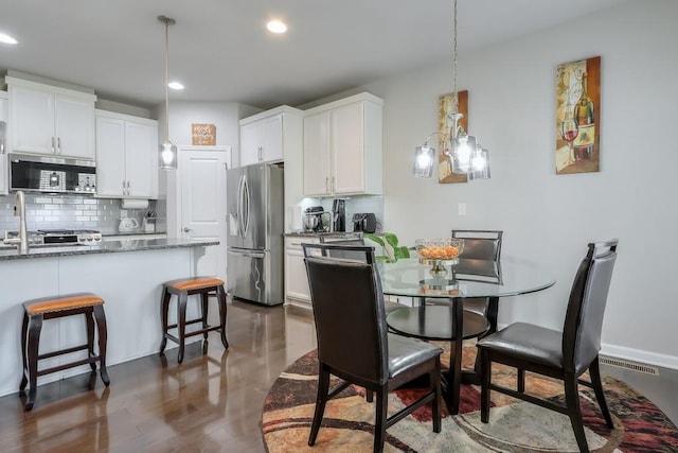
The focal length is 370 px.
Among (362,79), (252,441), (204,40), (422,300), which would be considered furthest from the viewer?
(362,79)

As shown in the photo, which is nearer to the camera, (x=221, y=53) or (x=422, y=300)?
(x=422, y=300)

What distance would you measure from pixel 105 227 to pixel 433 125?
4.48 meters

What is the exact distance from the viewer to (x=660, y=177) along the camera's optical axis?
8.93ft

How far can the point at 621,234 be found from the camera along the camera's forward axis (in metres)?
2.88

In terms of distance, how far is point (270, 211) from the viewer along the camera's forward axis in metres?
4.51

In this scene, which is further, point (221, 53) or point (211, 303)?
point (211, 303)

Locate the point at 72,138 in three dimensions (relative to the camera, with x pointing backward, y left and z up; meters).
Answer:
(-4.48, 3.20, 1.06)

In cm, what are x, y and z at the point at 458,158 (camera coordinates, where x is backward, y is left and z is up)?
(-222, -71, 40)

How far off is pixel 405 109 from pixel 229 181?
96.7 inches

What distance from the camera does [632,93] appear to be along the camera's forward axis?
2822 mm

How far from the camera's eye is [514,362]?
180 centimetres

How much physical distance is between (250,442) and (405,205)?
2.93m

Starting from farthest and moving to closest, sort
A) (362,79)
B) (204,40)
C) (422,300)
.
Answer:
(362,79) > (204,40) > (422,300)

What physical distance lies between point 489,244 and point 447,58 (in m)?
2.00

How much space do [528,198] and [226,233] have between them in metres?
3.75

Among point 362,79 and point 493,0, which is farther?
point 362,79

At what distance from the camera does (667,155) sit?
2695 millimetres

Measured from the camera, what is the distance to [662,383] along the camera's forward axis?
7.95 feet

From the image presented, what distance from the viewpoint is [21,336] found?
232 cm

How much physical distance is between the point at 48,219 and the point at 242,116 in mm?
2753

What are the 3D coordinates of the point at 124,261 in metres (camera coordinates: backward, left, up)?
(-2.85, 1.64, -0.27)

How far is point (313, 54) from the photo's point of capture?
3.70 m
